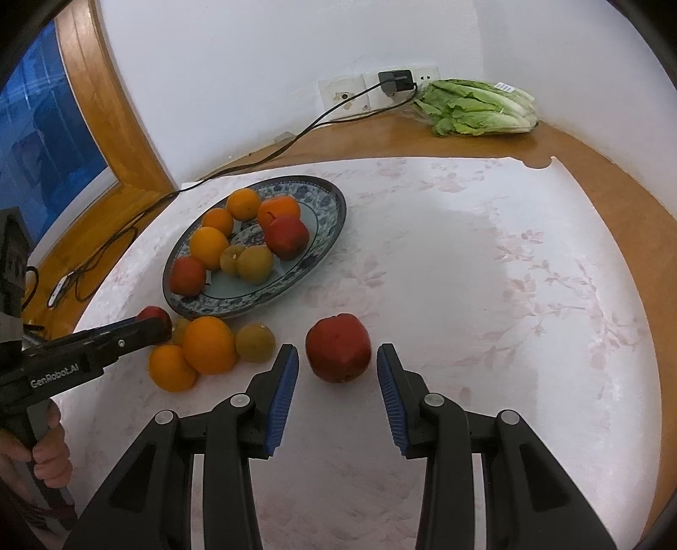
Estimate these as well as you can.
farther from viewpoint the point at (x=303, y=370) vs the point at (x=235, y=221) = The point at (x=235, y=221).
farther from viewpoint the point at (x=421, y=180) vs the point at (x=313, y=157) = The point at (x=313, y=157).
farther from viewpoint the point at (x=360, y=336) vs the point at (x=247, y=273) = The point at (x=247, y=273).
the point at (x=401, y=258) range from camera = 0.17 meters.
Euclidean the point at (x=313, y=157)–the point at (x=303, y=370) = 0.30 meters.
